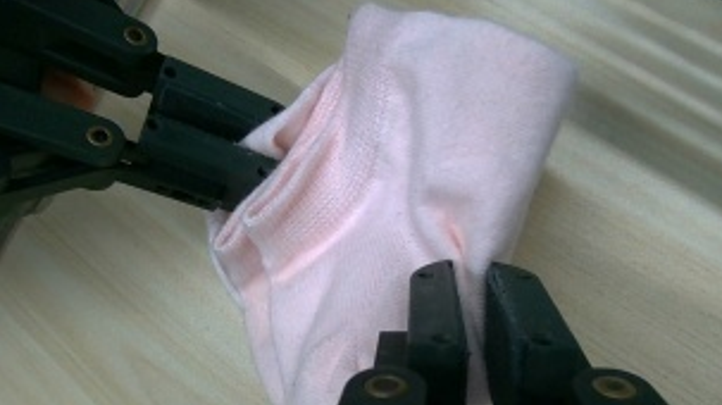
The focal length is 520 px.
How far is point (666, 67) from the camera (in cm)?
13.5
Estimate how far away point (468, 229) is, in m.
0.098
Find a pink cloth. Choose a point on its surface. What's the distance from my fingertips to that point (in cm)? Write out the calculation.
Where the fingertips would meet: pixel (466, 303), depth ≈ 11.2 cm
Pink cloth: pixel (411, 139), depth ≈ 10.0 cm
Forward = object depth - fingertip depth = 10.0 - 11.2 = -1.2 cm
Right of the fingertips ≈ -1.2 cm
Down from the fingertips ≈ -3.2 cm
Total distance = √(forward² + right² + down²) = √((-1.2)² + (-1.2)² + (-3.2)²) = 3.6 cm
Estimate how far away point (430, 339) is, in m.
0.074
